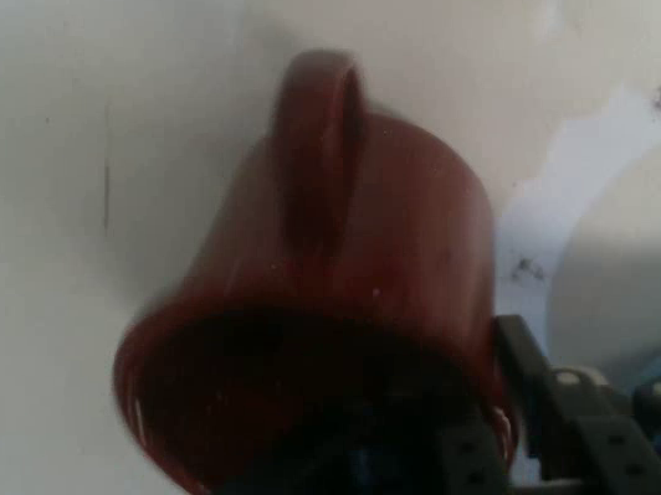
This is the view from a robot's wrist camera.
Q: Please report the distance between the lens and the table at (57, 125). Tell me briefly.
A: Somewhere near 27.0 cm.
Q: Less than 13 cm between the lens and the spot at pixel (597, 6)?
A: no
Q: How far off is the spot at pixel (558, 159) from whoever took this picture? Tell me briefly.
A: Depth: 23.8 cm.
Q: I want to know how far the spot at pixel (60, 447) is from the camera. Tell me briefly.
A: Close to 32.6 cm.
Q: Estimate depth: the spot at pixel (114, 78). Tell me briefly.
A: The depth is 25.9 cm.
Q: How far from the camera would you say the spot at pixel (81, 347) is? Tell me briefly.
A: Roughly 30.4 cm.
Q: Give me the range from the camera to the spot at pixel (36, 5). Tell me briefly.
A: It's about 25.6 cm away.
